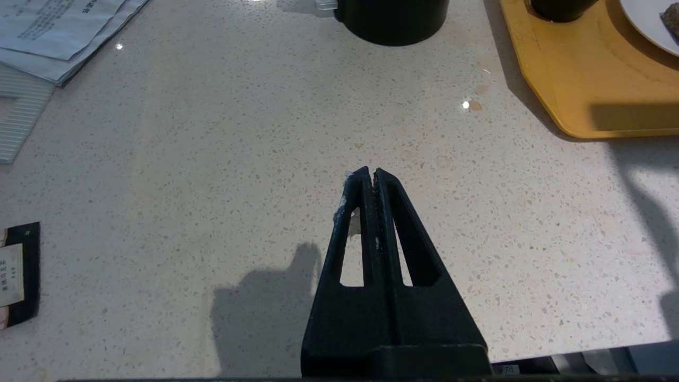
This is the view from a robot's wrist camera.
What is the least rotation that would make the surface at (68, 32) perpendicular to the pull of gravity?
5 deg
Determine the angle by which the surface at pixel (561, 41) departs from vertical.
89 deg
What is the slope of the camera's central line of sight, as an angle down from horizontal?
66 deg
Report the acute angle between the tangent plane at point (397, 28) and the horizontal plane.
78 deg
